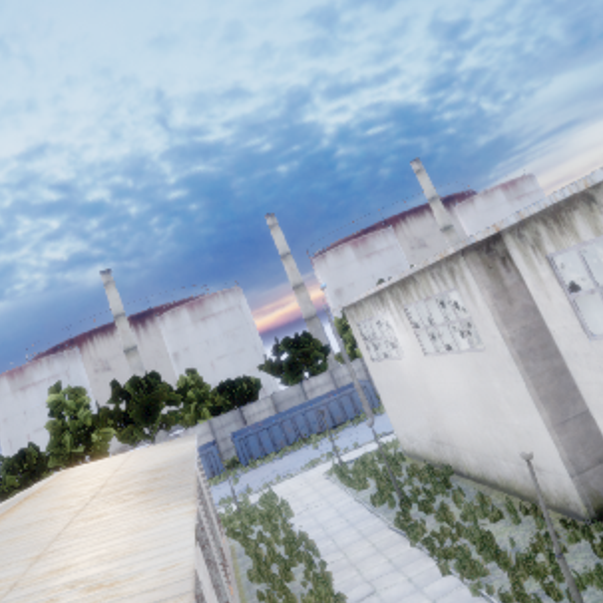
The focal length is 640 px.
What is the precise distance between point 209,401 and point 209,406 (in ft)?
13.2

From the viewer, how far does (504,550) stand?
2008cm

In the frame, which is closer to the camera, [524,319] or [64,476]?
[524,319]

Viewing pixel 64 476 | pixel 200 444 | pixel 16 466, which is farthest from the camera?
pixel 16 466

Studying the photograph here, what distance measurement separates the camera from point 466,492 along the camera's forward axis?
2613cm

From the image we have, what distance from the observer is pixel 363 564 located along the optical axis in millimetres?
23116

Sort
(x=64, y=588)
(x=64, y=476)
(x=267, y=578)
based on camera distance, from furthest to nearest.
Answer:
(x=64, y=476) → (x=267, y=578) → (x=64, y=588)

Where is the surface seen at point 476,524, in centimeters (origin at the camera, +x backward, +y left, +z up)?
(-2199, -519, -654)

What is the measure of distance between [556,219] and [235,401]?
52.7 metres

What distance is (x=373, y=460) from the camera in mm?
35174

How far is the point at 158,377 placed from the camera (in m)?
62.5

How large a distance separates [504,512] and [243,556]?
11.6m

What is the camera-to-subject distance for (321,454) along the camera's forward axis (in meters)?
43.1

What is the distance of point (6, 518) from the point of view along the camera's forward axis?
19313 millimetres

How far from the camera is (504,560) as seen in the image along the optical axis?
1882cm

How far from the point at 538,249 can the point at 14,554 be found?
43.7 ft

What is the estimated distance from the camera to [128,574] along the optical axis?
10071mm

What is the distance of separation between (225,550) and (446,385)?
10.5 metres

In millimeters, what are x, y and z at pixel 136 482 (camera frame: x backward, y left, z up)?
(-19851, 5019, -5171)

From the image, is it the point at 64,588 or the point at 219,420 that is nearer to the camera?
the point at 64,588

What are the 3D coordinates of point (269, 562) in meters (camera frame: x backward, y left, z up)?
(-26.56, 1.43, -9.54)

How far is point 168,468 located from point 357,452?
21124 millimetres

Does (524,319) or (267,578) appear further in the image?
(267,578)
